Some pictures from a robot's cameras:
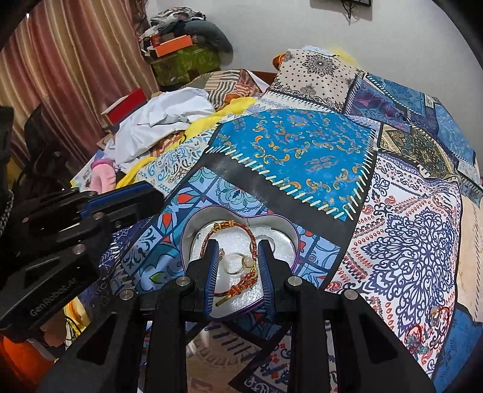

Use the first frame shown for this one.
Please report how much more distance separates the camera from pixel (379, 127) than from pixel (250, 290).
About 153 mm.
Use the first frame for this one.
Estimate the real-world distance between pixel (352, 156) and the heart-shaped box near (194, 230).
About 222 mm.
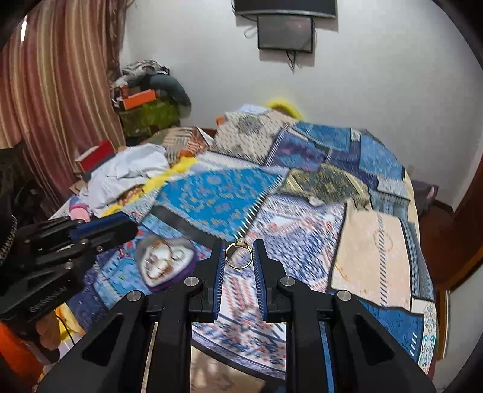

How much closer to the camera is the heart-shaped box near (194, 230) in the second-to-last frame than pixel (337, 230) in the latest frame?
105 mm.
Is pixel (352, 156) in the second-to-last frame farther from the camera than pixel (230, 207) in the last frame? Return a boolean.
False
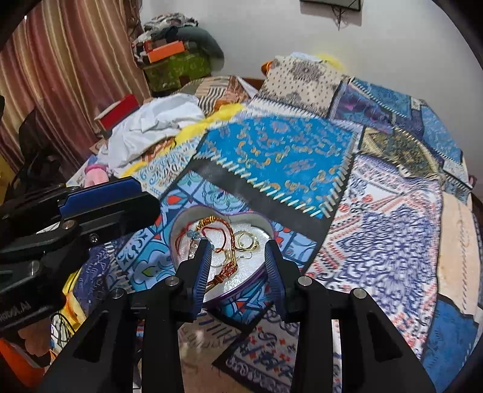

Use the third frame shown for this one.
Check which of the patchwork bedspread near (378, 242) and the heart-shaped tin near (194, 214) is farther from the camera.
The heart-shaped tin.
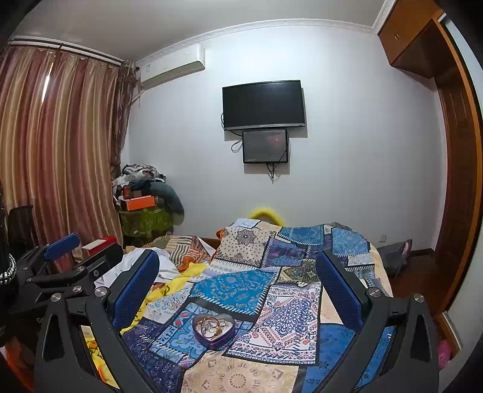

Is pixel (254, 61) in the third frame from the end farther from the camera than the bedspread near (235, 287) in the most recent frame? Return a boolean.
True
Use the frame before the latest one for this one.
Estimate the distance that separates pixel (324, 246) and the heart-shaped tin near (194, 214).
About 144 mm.
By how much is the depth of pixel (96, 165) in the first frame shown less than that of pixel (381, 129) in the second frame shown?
530 mm.
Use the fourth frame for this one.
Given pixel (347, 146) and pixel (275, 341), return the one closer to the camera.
Pixel (275, 341).
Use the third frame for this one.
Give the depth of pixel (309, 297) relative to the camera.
About 66 mm.
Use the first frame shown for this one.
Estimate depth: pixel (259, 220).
About 162 mm.
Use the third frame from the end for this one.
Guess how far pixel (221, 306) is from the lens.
About 200 mm.
